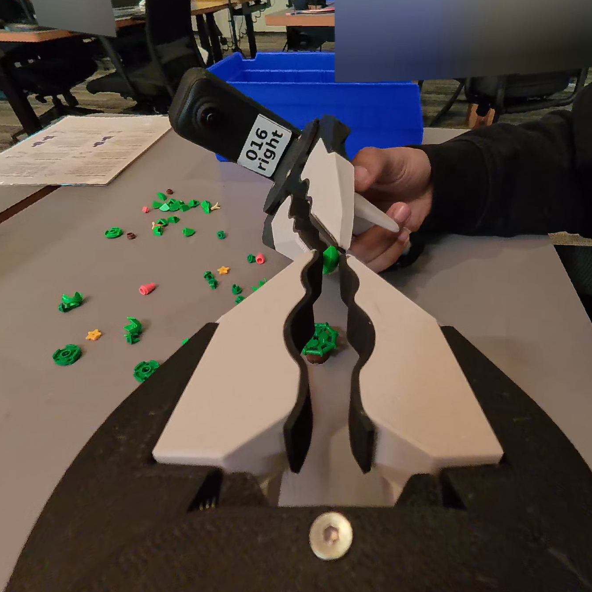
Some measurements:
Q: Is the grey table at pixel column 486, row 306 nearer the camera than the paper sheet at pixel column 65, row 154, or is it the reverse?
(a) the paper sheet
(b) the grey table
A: b
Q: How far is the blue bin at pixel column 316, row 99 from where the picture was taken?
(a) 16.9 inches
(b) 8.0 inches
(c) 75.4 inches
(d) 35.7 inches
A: a
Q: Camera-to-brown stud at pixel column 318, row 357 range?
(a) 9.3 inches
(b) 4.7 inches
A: a
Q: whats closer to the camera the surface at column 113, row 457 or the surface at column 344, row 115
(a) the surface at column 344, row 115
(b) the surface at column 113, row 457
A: b
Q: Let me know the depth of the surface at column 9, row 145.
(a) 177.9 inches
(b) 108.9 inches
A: b
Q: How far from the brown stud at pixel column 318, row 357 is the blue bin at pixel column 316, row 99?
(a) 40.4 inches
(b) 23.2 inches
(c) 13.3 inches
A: c
